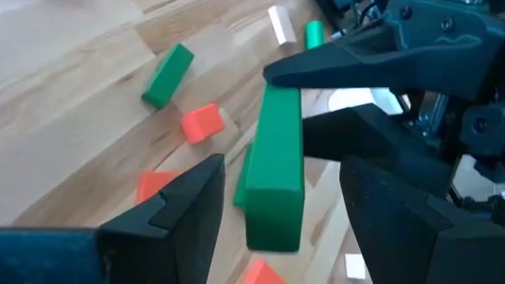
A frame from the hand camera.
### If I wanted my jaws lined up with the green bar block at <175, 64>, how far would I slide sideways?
left 4.0 inches

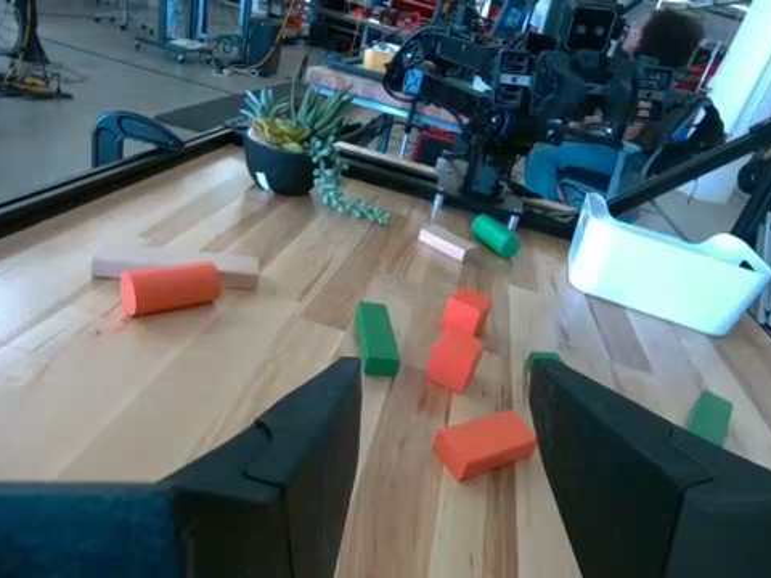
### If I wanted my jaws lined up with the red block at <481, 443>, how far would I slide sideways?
right 1.3 inches

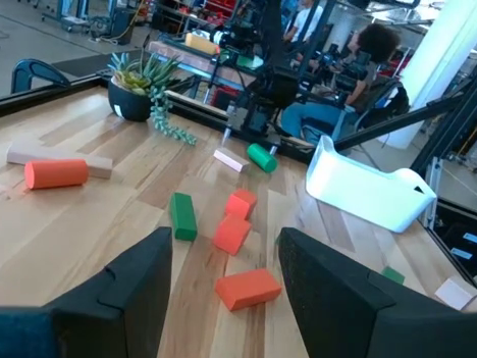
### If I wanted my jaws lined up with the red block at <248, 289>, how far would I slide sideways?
right 1.3 inches

